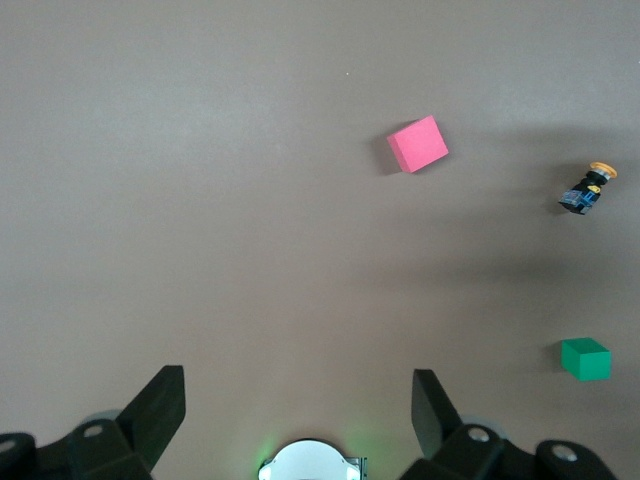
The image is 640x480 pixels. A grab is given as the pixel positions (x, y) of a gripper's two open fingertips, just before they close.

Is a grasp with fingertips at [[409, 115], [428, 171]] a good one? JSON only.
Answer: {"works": true}

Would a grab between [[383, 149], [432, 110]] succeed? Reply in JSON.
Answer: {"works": true}

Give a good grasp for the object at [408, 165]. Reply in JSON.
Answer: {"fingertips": [[398, 122], [428, 169]]}

